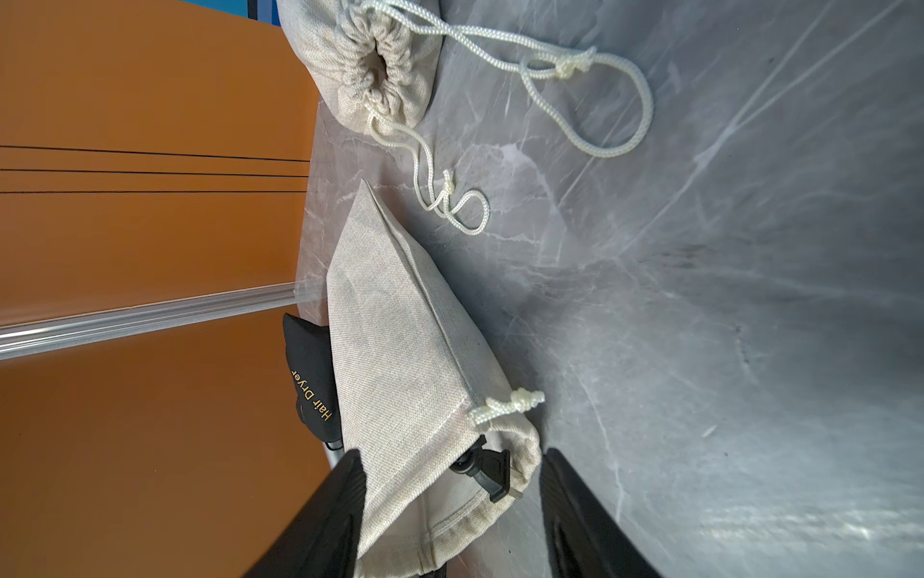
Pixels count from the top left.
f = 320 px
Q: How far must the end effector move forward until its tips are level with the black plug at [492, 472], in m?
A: 0.070 metres from the fingertips.
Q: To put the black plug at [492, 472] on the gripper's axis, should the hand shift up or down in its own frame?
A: Go down.
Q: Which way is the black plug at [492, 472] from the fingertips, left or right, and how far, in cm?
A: 2.4 centimetres right.
